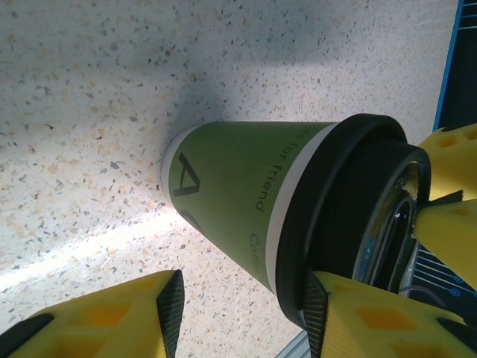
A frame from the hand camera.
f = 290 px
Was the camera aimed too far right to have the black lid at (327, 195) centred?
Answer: No
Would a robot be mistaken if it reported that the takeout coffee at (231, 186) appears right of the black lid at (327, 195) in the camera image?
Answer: Yes
